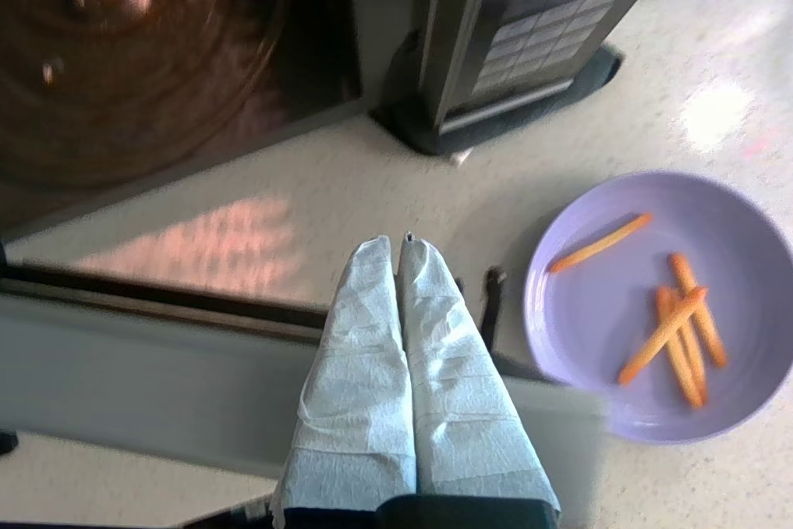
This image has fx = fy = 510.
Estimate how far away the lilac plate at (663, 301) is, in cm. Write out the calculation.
Physical span ≈ 19.8 cm
Endpoints: (560, 213), (772, 394)
Span in pixels = √((772 − 560)² + (394 − 213)²) = 279 px
Depth = focal length × physical span ÷ span in pixels = 510 × 19.8 ÷ 279 = 36.2 cm
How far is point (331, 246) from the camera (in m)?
0.413
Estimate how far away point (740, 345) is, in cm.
37.9
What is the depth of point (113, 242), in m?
0.426
